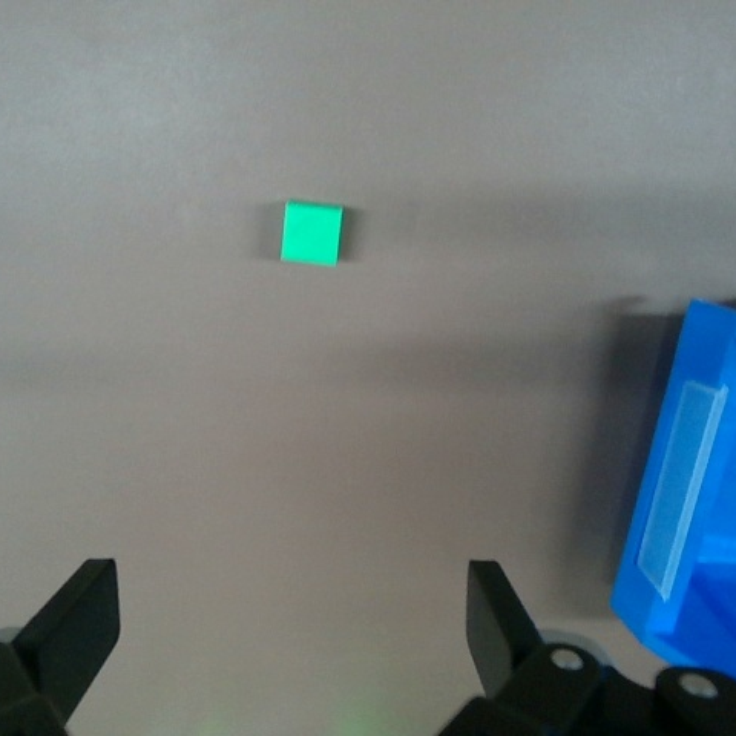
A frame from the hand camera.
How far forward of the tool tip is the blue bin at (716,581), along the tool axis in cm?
29.1
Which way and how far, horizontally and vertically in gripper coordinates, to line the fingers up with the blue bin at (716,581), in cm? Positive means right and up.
31.5, -12.7
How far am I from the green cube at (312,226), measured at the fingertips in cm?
25.4
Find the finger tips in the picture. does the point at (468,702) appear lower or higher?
lower
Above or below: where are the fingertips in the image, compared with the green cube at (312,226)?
below
